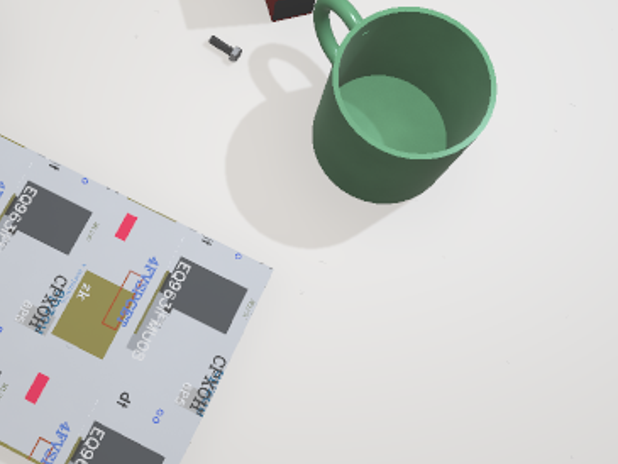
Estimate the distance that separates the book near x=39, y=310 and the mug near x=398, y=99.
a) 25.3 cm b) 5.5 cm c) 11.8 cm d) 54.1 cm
a
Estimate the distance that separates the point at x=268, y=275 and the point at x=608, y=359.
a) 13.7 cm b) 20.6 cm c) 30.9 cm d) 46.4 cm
b
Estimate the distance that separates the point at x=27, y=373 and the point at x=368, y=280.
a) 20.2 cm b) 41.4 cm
a
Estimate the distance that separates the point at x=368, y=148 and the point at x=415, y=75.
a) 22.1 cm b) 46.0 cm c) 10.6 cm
c
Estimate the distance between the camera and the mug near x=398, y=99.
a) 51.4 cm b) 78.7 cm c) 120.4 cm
a
